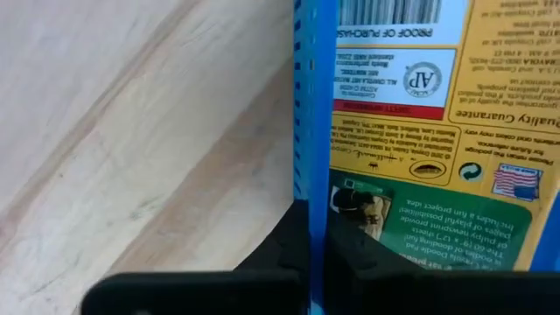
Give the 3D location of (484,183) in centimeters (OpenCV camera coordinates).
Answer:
(8.5, 0.9, 11.9)

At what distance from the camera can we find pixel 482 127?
114mm

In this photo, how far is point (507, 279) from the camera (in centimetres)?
3.4

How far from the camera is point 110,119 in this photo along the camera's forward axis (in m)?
0.115

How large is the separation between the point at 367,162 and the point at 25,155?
0.142m

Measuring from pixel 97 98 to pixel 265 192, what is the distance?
8.5 cm

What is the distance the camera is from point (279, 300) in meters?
0.035

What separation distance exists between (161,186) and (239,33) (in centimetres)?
7.6

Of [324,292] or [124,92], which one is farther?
[124,92]

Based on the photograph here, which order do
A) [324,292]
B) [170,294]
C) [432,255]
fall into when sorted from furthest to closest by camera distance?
[432,255] > [324,292] > [170,294]

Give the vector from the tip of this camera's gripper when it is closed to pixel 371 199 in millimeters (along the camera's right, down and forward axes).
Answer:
(32, -1, 25)

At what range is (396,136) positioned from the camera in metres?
0.126

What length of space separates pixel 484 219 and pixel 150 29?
0.523ft

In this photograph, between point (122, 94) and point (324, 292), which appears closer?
point (324, 292)

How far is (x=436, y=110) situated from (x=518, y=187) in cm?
4.6

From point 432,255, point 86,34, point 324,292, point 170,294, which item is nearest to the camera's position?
point 170,294

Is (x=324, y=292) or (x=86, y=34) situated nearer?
(x=324, y=292)

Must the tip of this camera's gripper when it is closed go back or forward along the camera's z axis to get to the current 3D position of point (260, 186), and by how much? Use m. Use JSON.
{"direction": "forward", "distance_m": 0.035}

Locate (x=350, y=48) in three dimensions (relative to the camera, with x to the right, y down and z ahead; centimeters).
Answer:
(3.0, -4.9, 12.2)

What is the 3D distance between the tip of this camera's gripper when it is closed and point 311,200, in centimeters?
3.1

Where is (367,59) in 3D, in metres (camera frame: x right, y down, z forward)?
(0.037, -0.043, 0.121)

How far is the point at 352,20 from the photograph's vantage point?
11.9cm

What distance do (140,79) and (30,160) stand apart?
0.175ft

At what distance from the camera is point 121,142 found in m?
0.119

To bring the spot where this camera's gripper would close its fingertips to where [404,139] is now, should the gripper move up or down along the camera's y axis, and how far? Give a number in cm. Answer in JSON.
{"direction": "up", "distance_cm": 2.9}

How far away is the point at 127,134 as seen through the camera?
0.389 ft

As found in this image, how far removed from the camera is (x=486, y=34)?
0.106 m
